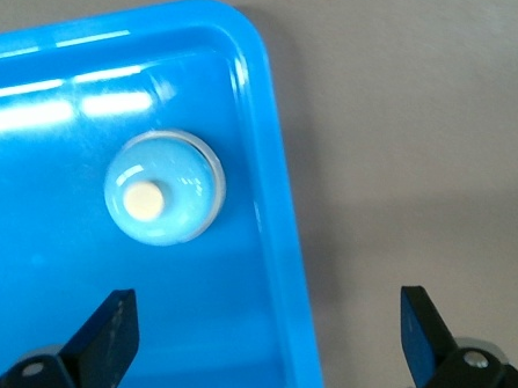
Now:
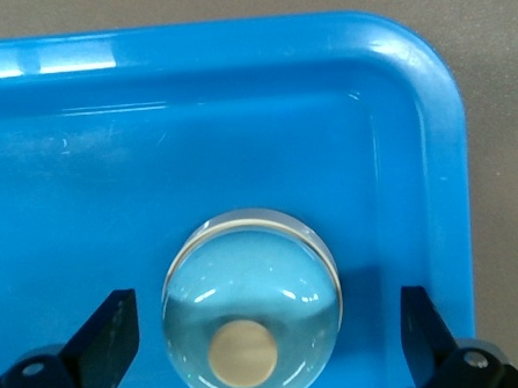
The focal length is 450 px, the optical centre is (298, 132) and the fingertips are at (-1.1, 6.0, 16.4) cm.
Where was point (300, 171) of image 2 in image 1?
[194, 104]
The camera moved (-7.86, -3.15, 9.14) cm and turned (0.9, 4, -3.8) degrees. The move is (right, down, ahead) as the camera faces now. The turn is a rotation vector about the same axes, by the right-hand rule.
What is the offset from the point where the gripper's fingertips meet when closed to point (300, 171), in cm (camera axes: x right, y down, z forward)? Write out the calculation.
Match in image 1: (194, 104)
Lens distortion: small
With the camera's turn undone = (194, 104) rotated by (-0.9, -4, 3.8) degrees = (162, 103)
Parallax in x = 162 - 300 = -138 px
Pixels from centre = 162 - 298 = -136 px
Depth = (focal length · move right - pixels from centre · move ahead) / parallax = (450 · (-7.86) - (-136) · 9.14) / (-138) = (-3537 - (-1243.04)) / (-138) = -2293.96 / (-138) = 16.6 cm
Right of the camera = (x - centre x) · depth / focal length = (300 - 298) · 16.6 / 450 = 0.1 cm
Down from the camera = (y - centre y) · depth / focal length = (171 - 132) · 16.6 / 450 = 1.4 cm
Offset = (right, down, depth) - fingertips = (0.1, 1.4, 16.6) - (-1.1, 6.0, 16.4) = (1.2, -4.6, 0.2) cm
Would closing now pinch that exact spot? no
